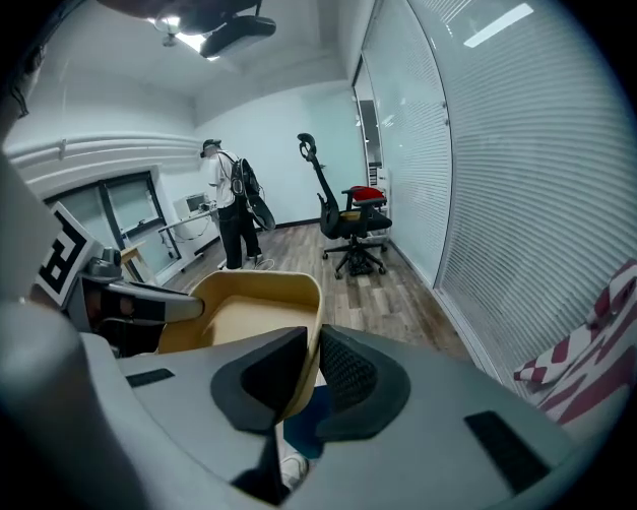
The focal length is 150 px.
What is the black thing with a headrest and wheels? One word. Chair
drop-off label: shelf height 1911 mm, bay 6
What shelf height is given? 1911 mm
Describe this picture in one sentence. A wide-angle view from a gripper shows its dark fingers at a tan plastic bin, with a person wearing a backpack and an office chair farther back in a white room with a wood-look floor.
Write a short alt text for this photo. Fisheye view of a gripper holding a tan bin in a bright office room.
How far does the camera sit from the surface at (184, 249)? 2.20 metres
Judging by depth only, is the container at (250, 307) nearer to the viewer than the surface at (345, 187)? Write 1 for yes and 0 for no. 1
